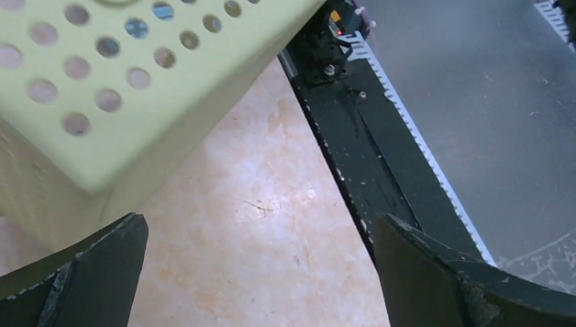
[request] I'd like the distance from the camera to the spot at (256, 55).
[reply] approx. 17.7 cm
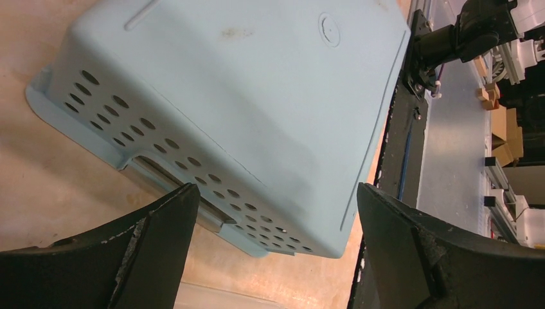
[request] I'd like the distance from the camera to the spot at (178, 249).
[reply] approx. 11.9 cm
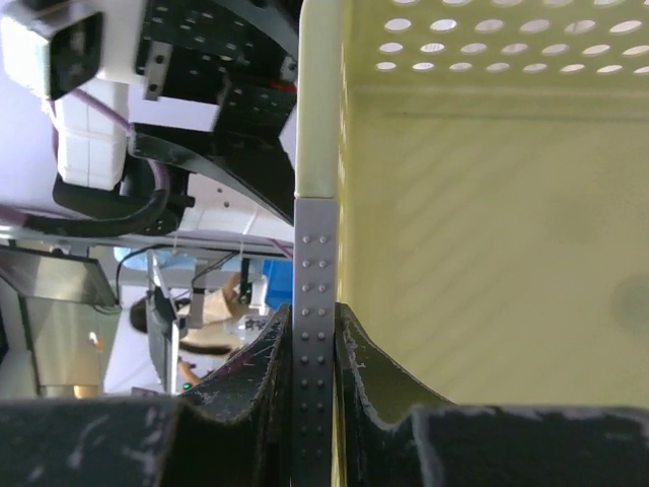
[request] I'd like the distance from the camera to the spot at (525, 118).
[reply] approx. 21.5 cm
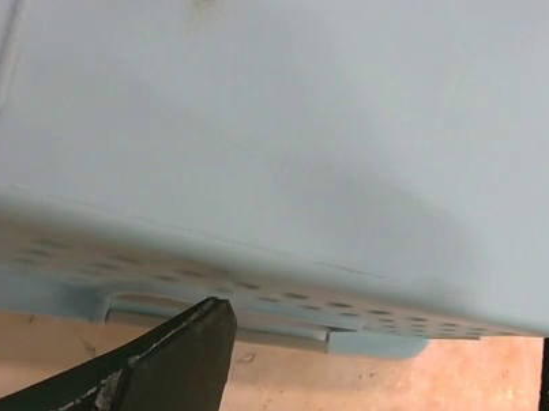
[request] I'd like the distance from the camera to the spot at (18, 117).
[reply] approx. 11.4 cm
